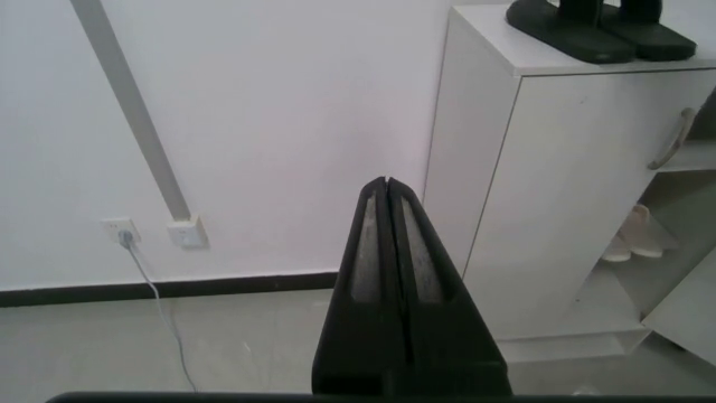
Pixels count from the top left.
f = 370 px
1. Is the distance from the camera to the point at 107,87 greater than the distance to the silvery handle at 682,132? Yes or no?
Yes
